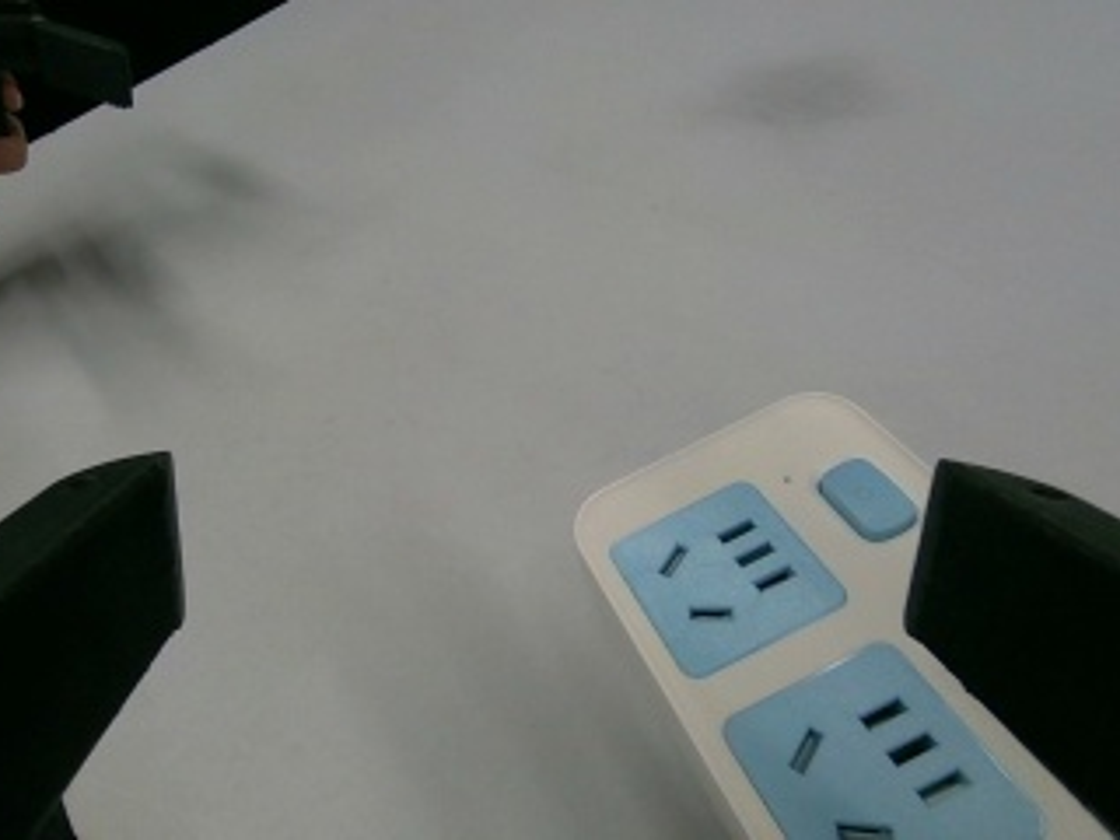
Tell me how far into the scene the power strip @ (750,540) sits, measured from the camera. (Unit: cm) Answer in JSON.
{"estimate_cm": 15.3}
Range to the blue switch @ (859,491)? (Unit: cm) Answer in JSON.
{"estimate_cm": 15.2}
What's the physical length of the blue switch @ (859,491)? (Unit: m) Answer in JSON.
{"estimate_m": 0.018}
